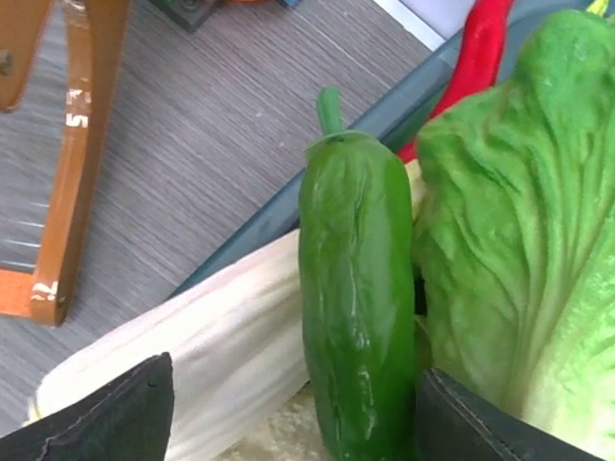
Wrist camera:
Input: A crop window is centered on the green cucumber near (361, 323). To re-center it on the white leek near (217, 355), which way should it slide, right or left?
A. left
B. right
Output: A. left
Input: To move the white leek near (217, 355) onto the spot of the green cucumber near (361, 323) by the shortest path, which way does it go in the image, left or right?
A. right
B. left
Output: A. right
